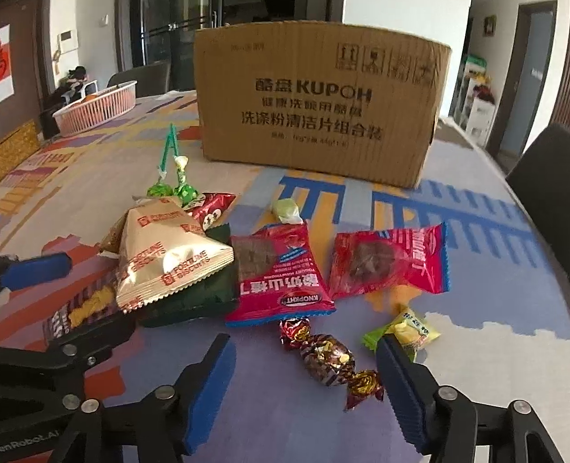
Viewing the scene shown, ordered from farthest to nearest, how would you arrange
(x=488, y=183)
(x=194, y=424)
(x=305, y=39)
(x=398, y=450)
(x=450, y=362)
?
(x=488, y=183) > (x=305, y=39) > (x=450, y=362) > (x=398, y=450) > (x=194, y=424)

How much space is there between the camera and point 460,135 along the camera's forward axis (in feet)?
1.512

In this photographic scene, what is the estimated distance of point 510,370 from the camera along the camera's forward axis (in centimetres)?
10.9

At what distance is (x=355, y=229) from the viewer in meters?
0.207

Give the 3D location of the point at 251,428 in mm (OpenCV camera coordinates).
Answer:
(-17, 87, 100)

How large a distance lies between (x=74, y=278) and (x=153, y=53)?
6.781 feet

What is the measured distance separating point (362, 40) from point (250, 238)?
0.592ft

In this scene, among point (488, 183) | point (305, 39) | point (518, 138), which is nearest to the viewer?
point (305, 39)

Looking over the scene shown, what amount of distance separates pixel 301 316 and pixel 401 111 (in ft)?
0.616

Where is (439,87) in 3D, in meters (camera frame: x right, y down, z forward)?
(0.124, -0.126, 0.182)

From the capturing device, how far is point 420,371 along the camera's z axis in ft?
0.244

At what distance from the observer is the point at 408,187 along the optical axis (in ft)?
0.836

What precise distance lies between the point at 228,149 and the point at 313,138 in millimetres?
92

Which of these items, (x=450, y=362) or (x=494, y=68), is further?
(x=494, y=68)

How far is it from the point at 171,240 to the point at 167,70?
0.923 m

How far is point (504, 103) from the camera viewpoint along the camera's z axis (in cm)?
225.0

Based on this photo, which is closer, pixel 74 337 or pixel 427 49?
pixel 74 337

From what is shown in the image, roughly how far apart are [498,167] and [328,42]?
321.9 cm

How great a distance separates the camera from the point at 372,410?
0.343 ft

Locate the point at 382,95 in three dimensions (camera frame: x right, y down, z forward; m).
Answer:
(0.079, -0.117, 0.204)

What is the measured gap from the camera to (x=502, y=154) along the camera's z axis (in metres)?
2.553

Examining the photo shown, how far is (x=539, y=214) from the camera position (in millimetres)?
460

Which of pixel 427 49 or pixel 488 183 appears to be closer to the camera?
pixel 427 49
